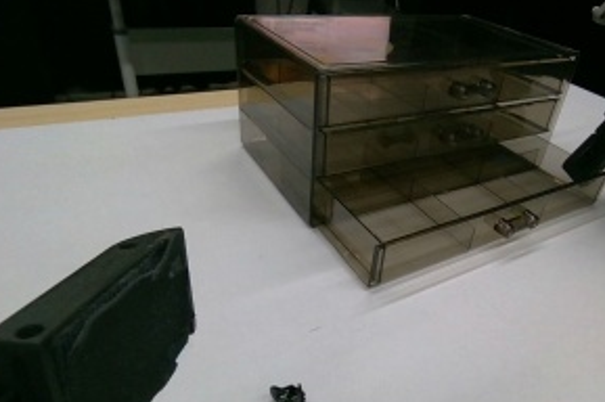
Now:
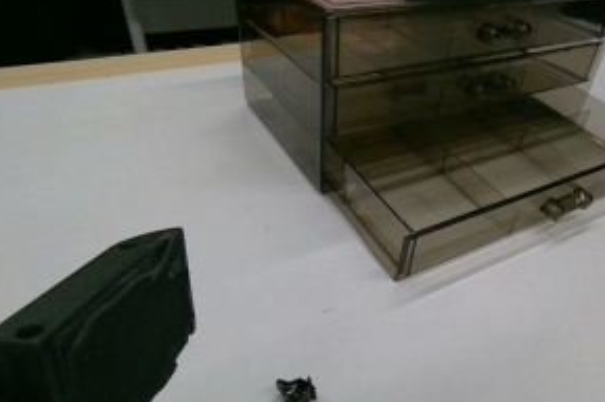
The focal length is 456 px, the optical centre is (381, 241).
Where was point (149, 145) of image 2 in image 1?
[152, 181]
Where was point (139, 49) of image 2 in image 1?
[130, 89]
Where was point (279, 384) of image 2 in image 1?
[272, 390]
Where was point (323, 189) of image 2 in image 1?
[312, 223]
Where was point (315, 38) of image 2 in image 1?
[307, 90]
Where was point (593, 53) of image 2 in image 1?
[551, 107]
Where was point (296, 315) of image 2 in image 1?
[287, 332]
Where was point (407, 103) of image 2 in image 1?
[387, 148]
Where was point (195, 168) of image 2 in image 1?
[195, 202]
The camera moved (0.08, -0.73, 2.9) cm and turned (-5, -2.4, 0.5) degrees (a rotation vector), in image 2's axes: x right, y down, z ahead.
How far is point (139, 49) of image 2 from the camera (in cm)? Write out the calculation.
Match in image 1: (130, 89)
Lens distortion: small
Corrected for the turn = (130, 89) rotated by (5, 2.4, -0.5) degrees = (145, 50)
Parallax in x = 145 − 139 = 6 px, too small to triangulate
Depth by eye ≈ 139.6 cm
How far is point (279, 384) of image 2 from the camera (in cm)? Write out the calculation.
Match in image 1: (272, 390)
Lens distortion: small
Corrected for the turn = (272, 390) rotated by (5, 2.4, -0.5) degrees = (295, 347)
Parallax in y = 347 − 384 = -37 px
Pixels from centre = 347 − 241 = 106 px
Depth = (focal length × move down − pixels from centre × move ahead) ÷ parallax = (456 × (-0.73) − 106 × 2.9) ÷ (-37) = (-332.88 − 307.4) ÷ (-37) = -640.28 ÷ (-37) = 17.3 cm
